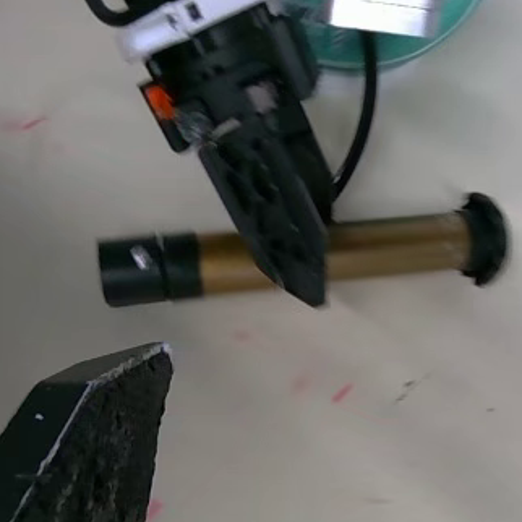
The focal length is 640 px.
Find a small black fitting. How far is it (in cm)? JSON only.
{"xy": [487, 226], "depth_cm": 31.6}
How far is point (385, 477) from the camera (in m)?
0.278
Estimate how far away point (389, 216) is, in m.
0.342
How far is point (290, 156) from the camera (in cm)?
24.9
